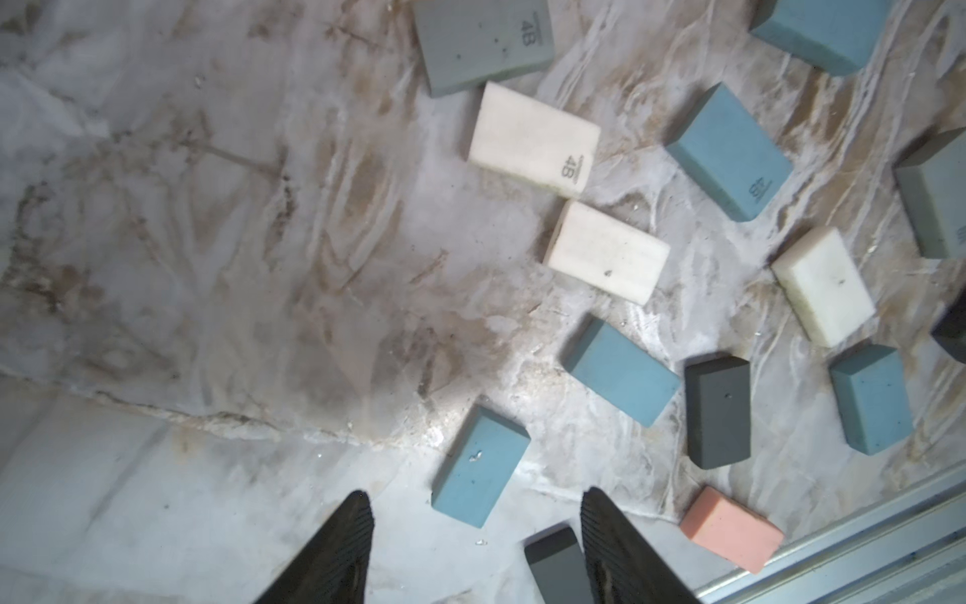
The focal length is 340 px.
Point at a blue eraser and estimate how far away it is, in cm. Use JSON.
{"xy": [481, 466], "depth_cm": 14.0}
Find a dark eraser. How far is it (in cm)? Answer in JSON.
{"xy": [554, 568], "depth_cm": 15.4}
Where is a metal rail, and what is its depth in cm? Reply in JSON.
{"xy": [862, 549], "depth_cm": 18.3}
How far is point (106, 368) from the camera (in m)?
0.127
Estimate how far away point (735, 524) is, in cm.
15.9
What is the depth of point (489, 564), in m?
0.161
